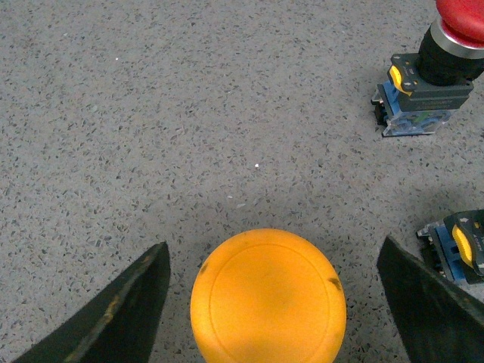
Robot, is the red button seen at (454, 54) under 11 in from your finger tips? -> Yes
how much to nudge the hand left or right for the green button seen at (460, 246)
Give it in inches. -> 3.0 in to the right to line up with the green button seen at (460, 246).
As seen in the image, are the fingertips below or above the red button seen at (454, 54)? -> The fingertips appear below the red button seen at (454, 54) in the image.
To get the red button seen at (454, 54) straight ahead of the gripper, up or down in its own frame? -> To aim directly at the red button seen at (454, 54), the end effector must shift, in its own frame, up.
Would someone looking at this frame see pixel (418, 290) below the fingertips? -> Yes.
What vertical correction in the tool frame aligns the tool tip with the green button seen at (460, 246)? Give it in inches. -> 0.5 in down relative to the gripper axis.
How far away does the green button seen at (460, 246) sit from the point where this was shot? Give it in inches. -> Its depth is about 4.7 in.
